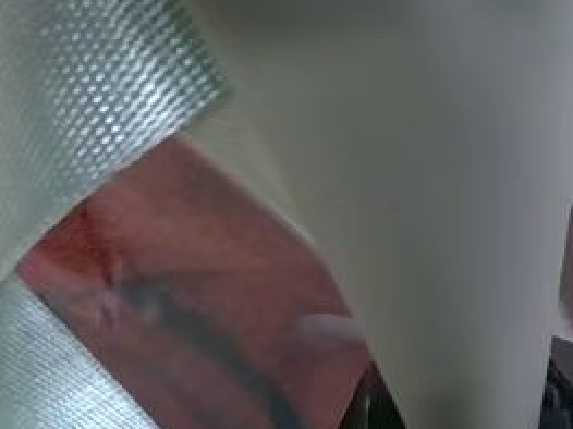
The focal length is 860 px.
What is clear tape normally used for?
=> Sticking or sealing things together
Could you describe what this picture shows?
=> A blurry close-up shows a reddish surface with dark bluish streaks, shiny textured translucent material on the left, and a large smooth grey-beige shape covering much of the right side.
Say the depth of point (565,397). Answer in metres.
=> 0.069 meters
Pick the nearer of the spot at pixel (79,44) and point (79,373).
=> The spot at pixel (79,44)
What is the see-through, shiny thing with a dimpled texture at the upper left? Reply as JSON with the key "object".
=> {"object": "textured clear plastic sheet or strip"}
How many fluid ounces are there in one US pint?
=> 16 fluid ounces
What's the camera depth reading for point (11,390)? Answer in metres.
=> 0.104 meters
